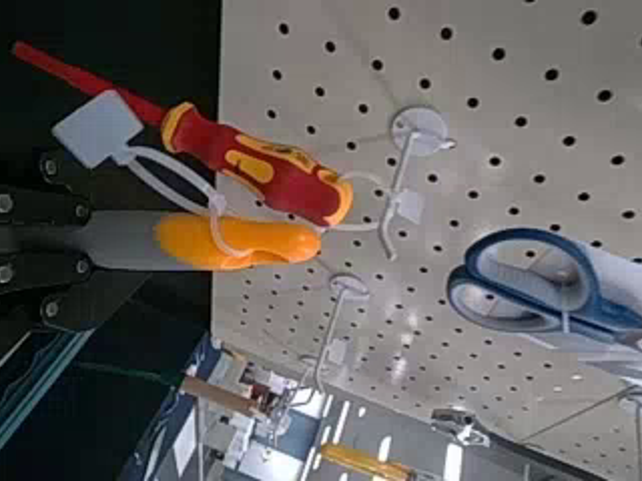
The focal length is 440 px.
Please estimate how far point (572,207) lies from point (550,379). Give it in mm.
~211 millimetres
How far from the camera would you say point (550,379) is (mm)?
~401 millimetres
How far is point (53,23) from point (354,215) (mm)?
~263 millimetres
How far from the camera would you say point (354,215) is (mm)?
~335 millimetres
